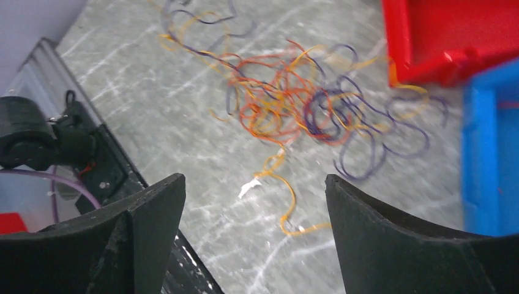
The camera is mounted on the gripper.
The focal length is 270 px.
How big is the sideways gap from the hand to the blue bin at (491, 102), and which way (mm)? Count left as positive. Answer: -196
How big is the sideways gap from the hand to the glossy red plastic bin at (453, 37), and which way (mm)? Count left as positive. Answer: -210
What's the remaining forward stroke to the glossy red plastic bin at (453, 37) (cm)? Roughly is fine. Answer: 19
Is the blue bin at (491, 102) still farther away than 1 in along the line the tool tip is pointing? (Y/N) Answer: Y
